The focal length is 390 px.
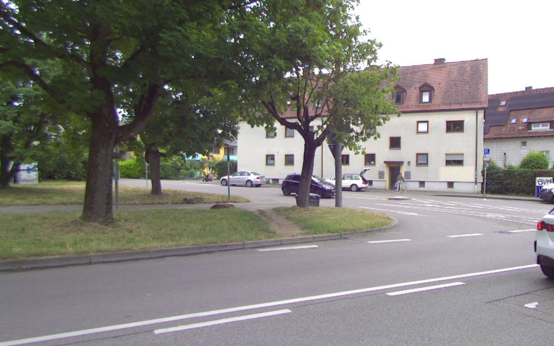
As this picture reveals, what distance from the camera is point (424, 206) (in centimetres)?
1943

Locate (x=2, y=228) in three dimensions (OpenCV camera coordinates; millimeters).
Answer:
(-5603, 1104, 8609)

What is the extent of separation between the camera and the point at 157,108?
11.7m

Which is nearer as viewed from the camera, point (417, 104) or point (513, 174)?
point (513, 174)

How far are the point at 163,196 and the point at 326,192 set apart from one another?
11072 millimetres

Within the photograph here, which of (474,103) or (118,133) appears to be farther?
(474,103)

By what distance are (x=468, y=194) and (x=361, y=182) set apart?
8.71 m

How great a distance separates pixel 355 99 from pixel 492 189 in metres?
25.4

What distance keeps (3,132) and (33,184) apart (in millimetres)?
3020

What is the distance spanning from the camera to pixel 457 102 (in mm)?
32641

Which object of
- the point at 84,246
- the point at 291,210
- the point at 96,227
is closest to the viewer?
the point at 84,246

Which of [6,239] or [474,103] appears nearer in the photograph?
[6,239]

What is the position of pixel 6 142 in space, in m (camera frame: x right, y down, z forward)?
(-13.80, -1.47, 21.62)

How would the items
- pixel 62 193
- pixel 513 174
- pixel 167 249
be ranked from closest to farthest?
1. pixel 167 249
2. pixel 62 193
3. pixel 513 174

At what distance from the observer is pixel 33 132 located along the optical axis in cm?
2232

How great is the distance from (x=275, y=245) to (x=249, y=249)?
680 millimetres

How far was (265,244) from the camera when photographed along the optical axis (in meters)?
8.96

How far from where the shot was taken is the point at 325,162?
38.4m

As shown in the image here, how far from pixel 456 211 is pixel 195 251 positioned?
1331cm

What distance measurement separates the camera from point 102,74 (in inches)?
366

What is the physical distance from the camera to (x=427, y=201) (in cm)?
2196

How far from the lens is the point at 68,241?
25.9ft

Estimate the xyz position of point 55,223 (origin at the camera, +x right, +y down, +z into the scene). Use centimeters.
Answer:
(-491, 110, 924)
